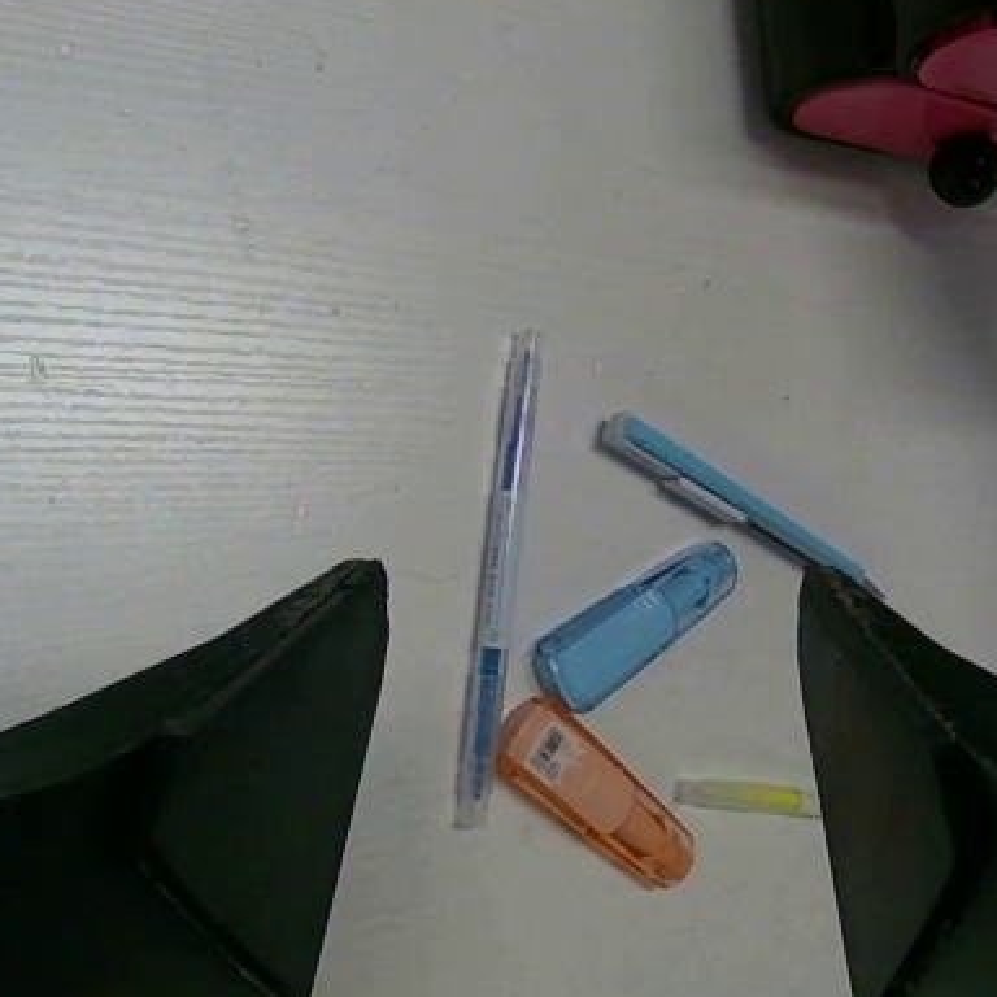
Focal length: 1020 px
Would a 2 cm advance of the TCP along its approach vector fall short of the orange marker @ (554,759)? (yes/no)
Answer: Yes
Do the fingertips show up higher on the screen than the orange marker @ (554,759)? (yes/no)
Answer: Yes
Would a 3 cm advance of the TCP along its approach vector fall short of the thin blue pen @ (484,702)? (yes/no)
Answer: Yes
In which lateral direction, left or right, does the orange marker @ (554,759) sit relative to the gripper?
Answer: Left
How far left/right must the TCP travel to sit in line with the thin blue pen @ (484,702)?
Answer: Left 3.8 cm
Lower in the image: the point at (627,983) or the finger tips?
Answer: The point at (627,983)
